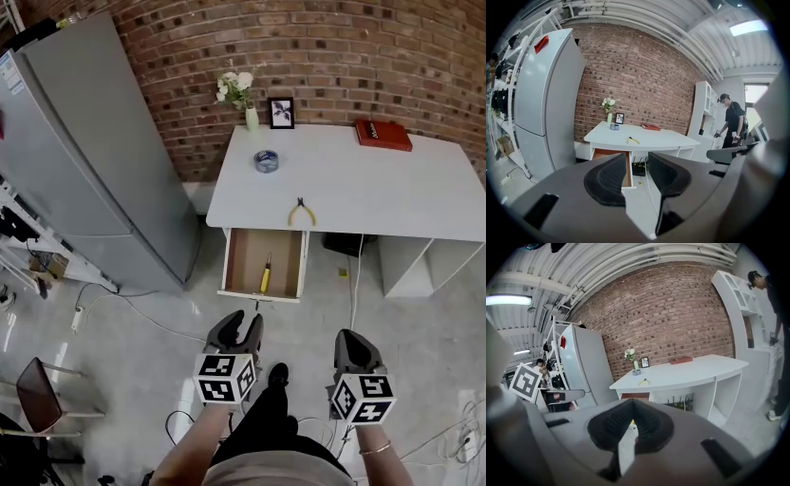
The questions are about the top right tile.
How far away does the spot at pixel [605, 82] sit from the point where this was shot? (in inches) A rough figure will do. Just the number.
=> 33
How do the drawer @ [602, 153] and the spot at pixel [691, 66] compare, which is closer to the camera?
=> drawer @ [602, 153]
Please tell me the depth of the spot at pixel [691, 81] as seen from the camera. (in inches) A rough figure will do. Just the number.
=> 52
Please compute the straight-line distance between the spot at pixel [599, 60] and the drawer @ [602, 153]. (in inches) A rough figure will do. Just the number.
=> 45
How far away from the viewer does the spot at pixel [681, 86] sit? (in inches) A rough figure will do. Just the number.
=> 49
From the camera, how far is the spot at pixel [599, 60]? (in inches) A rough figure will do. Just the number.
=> 29
